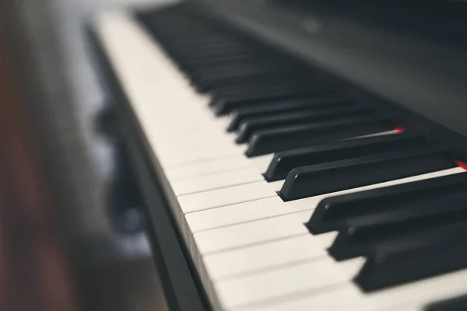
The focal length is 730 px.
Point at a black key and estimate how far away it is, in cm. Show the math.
Pixel: (363, 171)
Endpoints: (282, 186), (452, 155)
Apparent size = sqrt((452 - 282)**2 + (186 - 155)**2) = 173 px
True size ~ 8.0 cm
Distance = focal length * true size / apparent size = 730 * 8.0 / 173 = 33.8 cm
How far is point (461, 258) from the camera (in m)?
0.276
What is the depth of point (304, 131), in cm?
39.5
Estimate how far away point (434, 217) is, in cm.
29.4
